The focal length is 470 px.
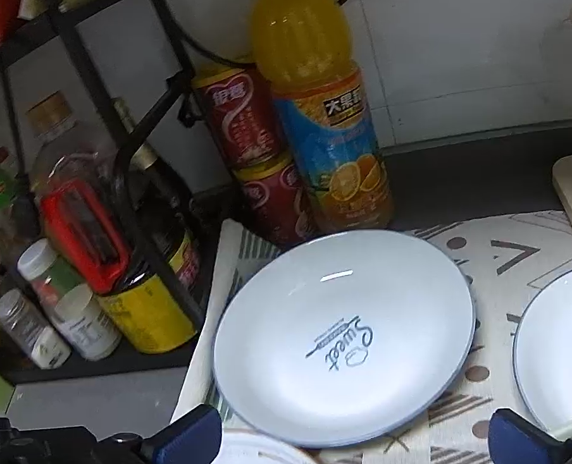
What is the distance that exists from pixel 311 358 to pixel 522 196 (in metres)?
0.257

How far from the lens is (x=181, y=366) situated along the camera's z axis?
0.411 meters

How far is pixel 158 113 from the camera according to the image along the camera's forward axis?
14.24 inches

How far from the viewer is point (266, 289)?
400 millimetres

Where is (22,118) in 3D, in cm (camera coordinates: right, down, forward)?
(-31.4, -14.2, 48.3)

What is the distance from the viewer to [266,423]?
29.7 cm

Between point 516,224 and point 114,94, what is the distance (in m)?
0.419

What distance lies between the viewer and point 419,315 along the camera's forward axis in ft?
1.123

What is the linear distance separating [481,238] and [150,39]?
36.6 cm

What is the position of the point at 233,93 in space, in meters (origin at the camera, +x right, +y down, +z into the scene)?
(-0.049, -0.124, 0.406)

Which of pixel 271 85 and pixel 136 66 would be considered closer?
pixel 271 85

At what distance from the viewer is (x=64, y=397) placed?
0.438 metres

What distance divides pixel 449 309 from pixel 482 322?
0.116 ft

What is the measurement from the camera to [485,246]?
0.387 m

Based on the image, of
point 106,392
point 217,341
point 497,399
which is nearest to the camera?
point 497,399

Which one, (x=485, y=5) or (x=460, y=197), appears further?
(x=460, y=197)

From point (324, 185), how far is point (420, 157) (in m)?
0.120

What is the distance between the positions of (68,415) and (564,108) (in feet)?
1.991

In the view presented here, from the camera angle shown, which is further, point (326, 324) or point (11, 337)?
point (11, 337)

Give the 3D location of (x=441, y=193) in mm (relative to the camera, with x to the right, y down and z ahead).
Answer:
(156, -42, 457)

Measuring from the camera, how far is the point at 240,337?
0.371 m

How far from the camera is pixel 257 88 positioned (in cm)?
41.4

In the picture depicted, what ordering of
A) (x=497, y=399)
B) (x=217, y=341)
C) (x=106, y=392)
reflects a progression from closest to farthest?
1. (x=497, y=399)
2. (x=217, y=341)
3. (x=106, y=392)
